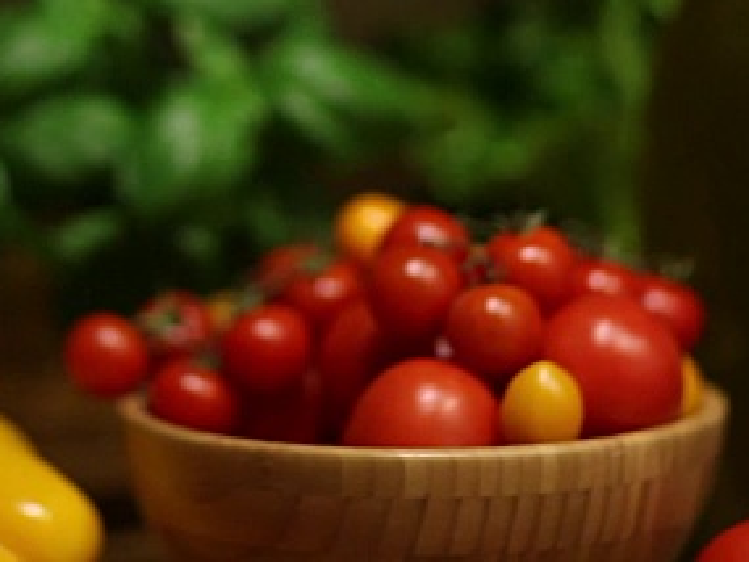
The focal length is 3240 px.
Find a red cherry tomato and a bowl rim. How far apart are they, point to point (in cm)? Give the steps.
Red cherry tomato: pixel (424, 408), depth ≈ 92.1 cm
Bowl rim: pixel (427, 453), depth ≈ 91.2 cm
Gap across the image ≈ 1.2 cm
Depth gap = 92.1 - 91.2 = 0.9 cm
Total distance = sqrt(gap across the image^2 + depth gap^2) = sqrt(1.2^2 + 0.9^2) = 1.5 cm
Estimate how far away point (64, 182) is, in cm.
112.3
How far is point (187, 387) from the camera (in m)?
0.964
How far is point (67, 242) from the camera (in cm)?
112.7
